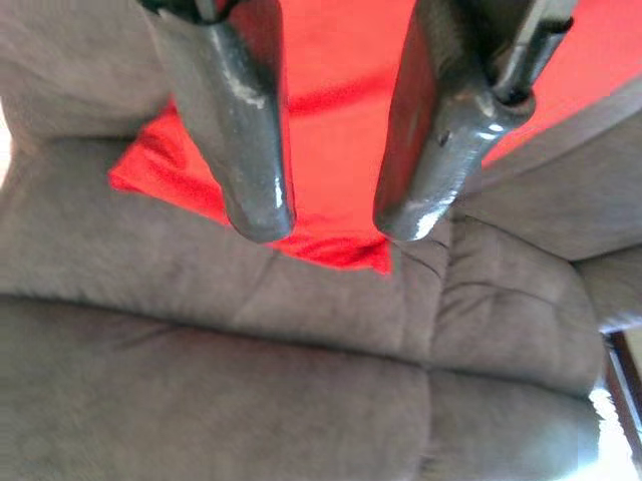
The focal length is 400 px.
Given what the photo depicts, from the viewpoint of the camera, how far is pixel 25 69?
1.298ft

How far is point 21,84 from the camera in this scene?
0.415 metres

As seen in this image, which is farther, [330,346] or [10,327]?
[330,346]

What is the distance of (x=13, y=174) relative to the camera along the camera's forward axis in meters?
0.437

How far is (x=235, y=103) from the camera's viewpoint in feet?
0.186

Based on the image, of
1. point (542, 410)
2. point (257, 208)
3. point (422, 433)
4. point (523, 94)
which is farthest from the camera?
point (542, 410)

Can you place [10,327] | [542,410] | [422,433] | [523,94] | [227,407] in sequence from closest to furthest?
[523,94], [10,327], [227,407], [422,433], [542,410]

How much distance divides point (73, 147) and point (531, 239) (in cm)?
91.9

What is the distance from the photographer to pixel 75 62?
37.4cm

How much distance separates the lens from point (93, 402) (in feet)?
1.295

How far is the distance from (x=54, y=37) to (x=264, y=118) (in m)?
0.410

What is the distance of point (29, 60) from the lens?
0.384m

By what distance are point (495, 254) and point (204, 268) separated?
63.1 cm

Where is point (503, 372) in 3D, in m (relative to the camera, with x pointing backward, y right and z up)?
(-0.864, 0.385, -0.290)

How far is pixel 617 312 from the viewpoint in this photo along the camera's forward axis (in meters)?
1.042

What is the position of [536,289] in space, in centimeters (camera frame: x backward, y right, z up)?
(-91.1, 48.3, -11.5)

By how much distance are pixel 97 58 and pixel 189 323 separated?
29.8 cm

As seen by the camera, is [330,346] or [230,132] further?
[330,346]

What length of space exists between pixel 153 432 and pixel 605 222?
94.2 cm

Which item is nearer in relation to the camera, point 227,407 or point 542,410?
point 227,407

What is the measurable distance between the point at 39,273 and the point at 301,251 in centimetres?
30.4

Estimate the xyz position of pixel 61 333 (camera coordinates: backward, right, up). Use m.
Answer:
(-0.400, -0.267, -0.095)

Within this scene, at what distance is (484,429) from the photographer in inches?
30.43
